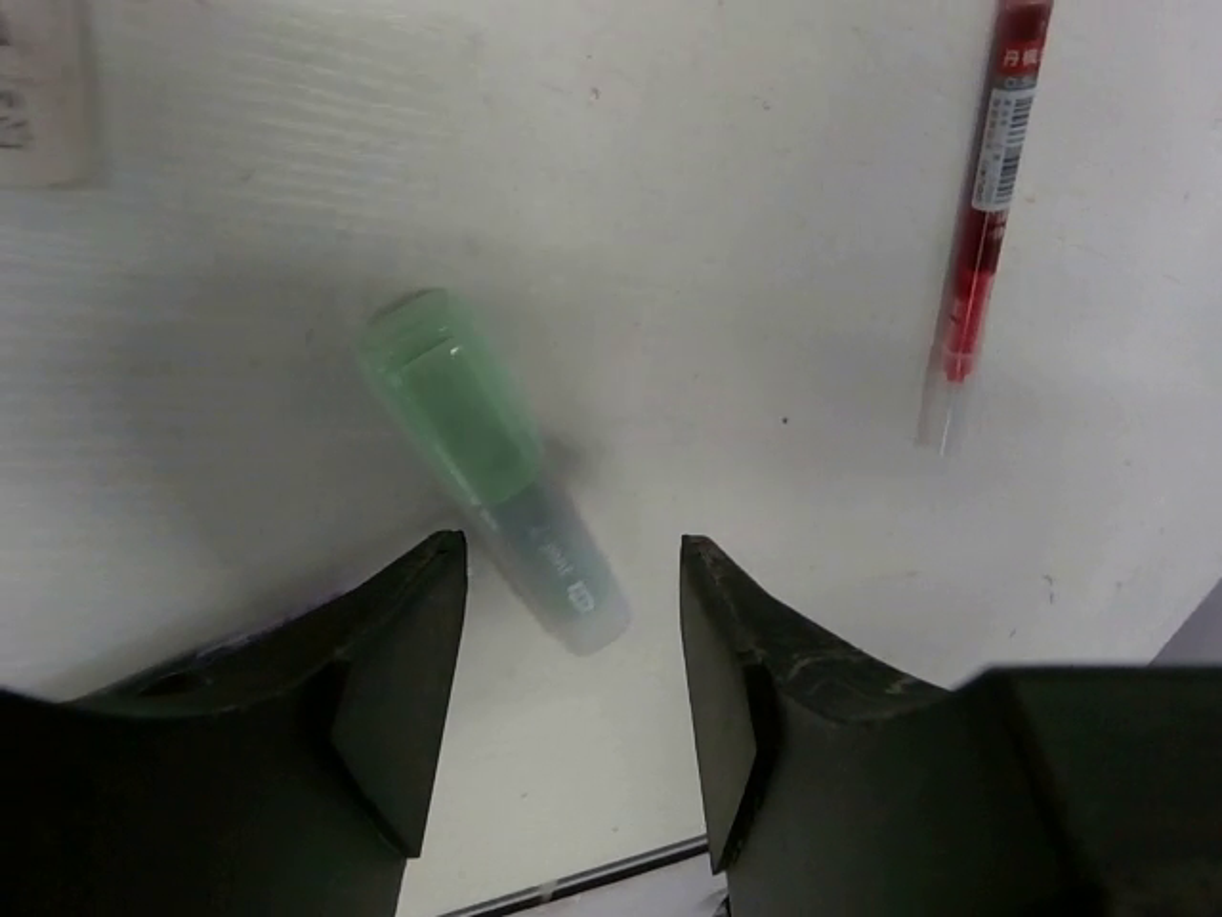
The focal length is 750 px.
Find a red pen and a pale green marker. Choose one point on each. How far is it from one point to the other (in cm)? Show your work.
Red pen: pixel (978, 213), depth ≈ 19.9 cm
Pale green marker: pixel (493, 469), depth ≈ 16.2 cm
Gap in the image plane ≈ 14.2 cm
Depth gap = 19.9 - 16.2 = 3.7 cm
Distance = √(gap in the image plane² + depth gap²) = √(14.2² + 3.7²) = 14.7 cm
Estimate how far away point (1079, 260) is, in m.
0.238
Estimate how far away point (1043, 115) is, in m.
0.196
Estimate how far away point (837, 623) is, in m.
0.299
